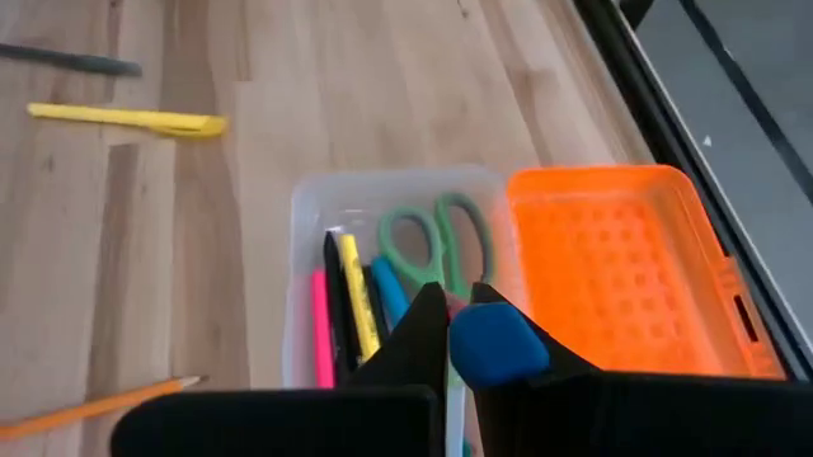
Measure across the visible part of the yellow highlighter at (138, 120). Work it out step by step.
Physical size: about 13.4 cm
Edge pixels: (29, 112), (224, 128)
Size in pixels = sqrt((224 - 29)^2 + (128 - 112)^2) = 196 px
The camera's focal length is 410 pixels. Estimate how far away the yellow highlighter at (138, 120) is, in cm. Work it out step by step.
Distance = focal length * physical size / size in pixels = 410 * 13.4 / 196 = 28.0 cm
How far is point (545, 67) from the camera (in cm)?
35.8
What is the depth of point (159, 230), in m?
0.265
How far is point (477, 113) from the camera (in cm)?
33.0
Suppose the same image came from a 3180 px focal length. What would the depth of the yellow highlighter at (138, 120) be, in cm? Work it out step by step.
Distance = focal length * physical size / size in pixels = 3180 * 13.4 / 196 = 217.4 cm
